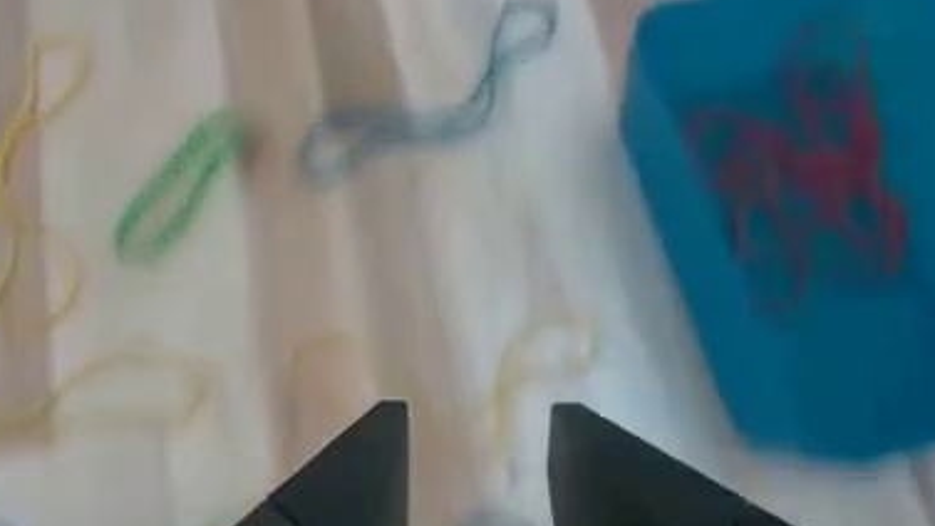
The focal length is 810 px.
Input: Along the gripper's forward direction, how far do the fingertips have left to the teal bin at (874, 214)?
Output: Roughly 242 millimetres.
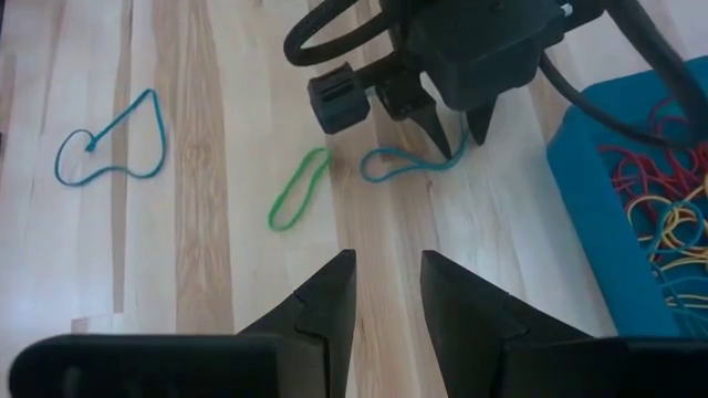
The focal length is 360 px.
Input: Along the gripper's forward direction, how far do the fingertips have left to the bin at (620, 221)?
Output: Roughly 96 millimetres.
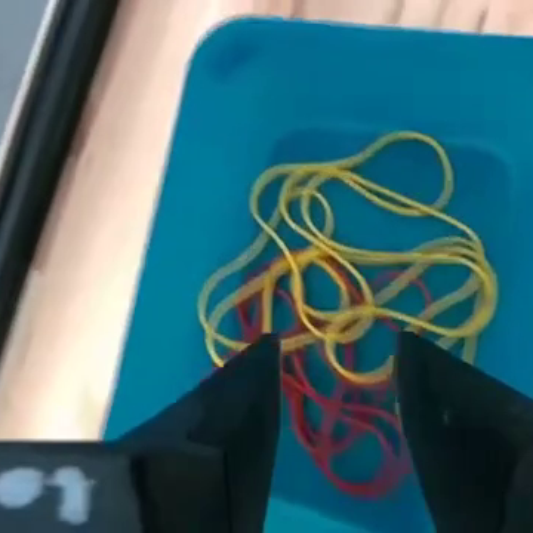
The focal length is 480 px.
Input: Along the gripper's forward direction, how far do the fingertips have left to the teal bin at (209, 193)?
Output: Roughly 86 millimetres.
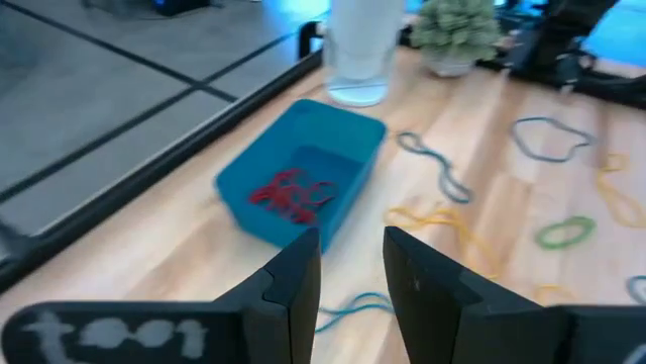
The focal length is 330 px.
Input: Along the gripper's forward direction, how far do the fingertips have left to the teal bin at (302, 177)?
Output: Roughly 300 millimetres.
